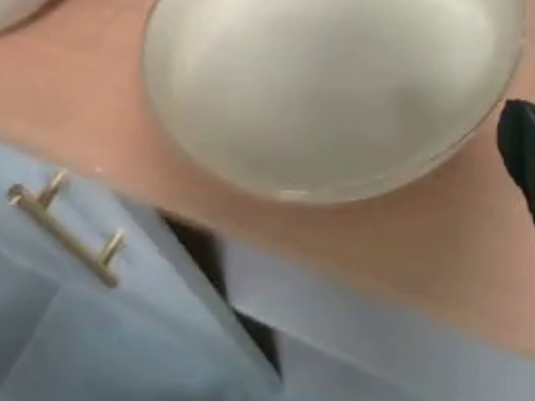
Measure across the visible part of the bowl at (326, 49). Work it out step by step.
Real size ≈ 15.2 cm
Opposite edges: (143, 49), (519, 49)
Apparent size = 519 - 143 = 376 px
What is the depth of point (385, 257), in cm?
24.3
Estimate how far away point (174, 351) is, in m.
1.049
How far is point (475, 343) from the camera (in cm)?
22.3
